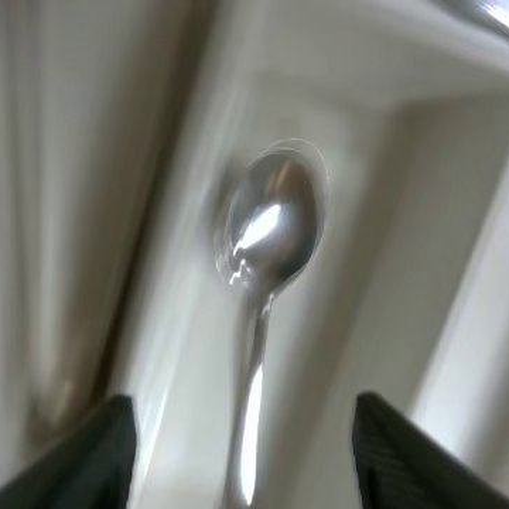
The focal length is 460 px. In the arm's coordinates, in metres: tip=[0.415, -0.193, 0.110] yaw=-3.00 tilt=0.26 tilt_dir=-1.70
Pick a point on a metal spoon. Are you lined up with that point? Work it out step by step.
Metal spoon: at (269, 235)
Where the gripper would land: (227, 281)
Gap right in the image ≈ 0.018 m
Gap up in the image ≈ 0.021 m
Image right, in the arm's axes = (cos(yaw), sin(yaw)) = (cos(-3.00), sin(-3.00)) = (-0.990, -0.141)
Image up, in the arm's axes = (-sin(yaw), cos(yaw)) = (0.141, -0.990)
Move = gap right · image right + gap up · image up = 0.018 · (-0.990, -0.141) + 0.021 · (0.141, -0.990) = (-0.015, -0.023) m
Goal = tip + move = (0.415, -0.193) + (-0.015, -0.023) = (0.400, -0.216) m
Length of the move = √((-0.015)² + (-0.023)²) = 0.027 m
Lined up (within 0.02 m)? 0.027 ≥ 0.02, so no
